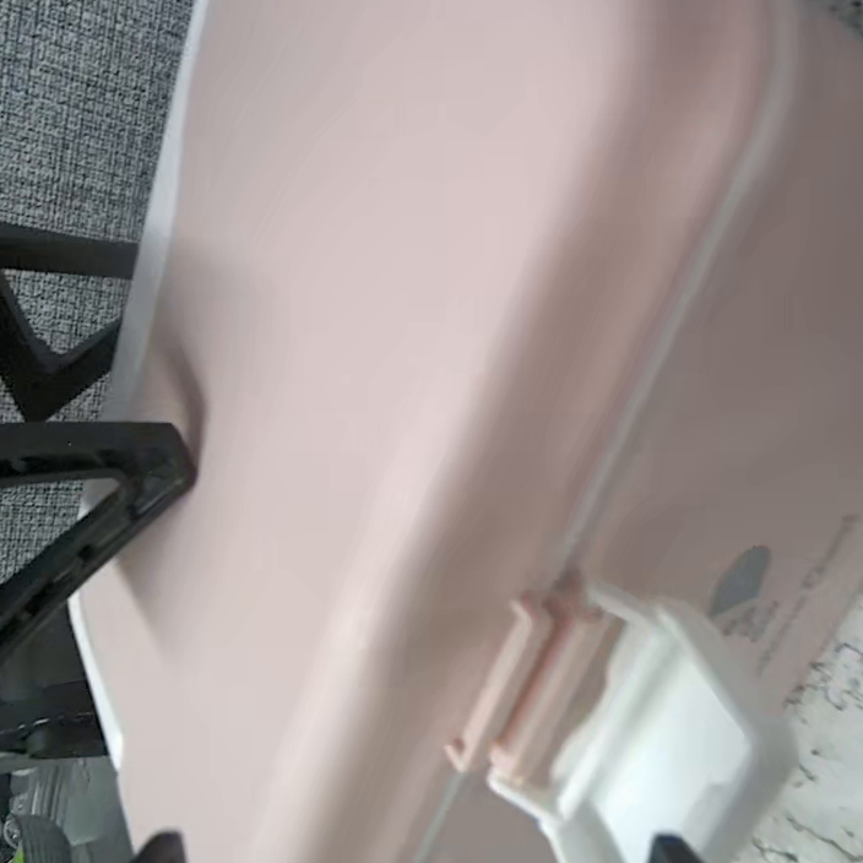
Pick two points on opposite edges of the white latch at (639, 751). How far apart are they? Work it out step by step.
Real size: about 4.1 cm
Opposite edges: (556, 857), (725, 642)
Apparent size = sqrt((725 - 556)^2 + (857 - 642)^2) = 273 px
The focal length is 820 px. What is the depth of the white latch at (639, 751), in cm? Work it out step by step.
Depth = focal length * real size / apparent size = 820 * 4.1 / 273 = 12.3 cm
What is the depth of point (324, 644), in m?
0.13
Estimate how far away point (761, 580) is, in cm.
17.2
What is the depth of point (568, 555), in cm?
12.6
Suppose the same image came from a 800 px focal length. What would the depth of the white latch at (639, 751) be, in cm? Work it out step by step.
Depth = focal length * real size / apparent size = 800 * 4.1 / 273 = 12.0 cm
